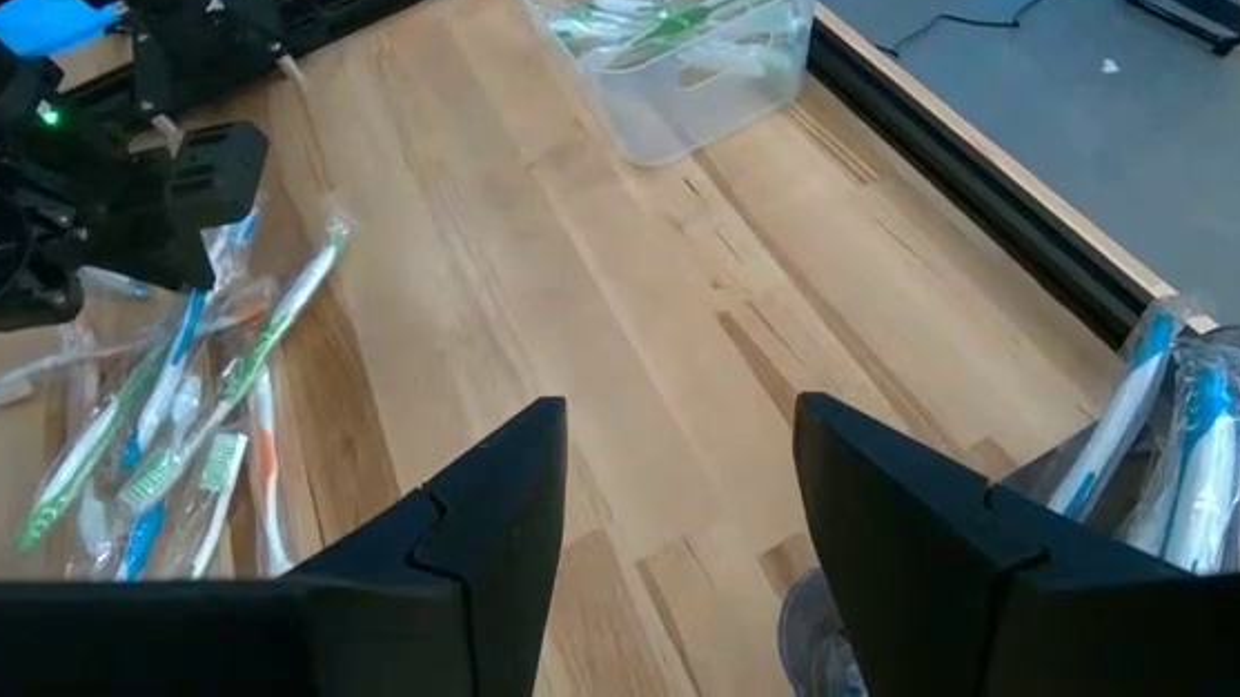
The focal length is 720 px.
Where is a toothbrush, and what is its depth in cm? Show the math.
Position in the image: (161, 466)
Opposite edges: (131, 508), (346, 241)
Size in pixels = sqrt((346 - 131)^2 + (508 - 241)^2) = 343 px
Real size ≈ 18.3 cm
Distance from the camera = focal length * real size / size in pixels = 720 * 18.3 / 343 = 38.4 cm
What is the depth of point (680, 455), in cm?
33.1
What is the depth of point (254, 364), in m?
0.397
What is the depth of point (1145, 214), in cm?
128.8
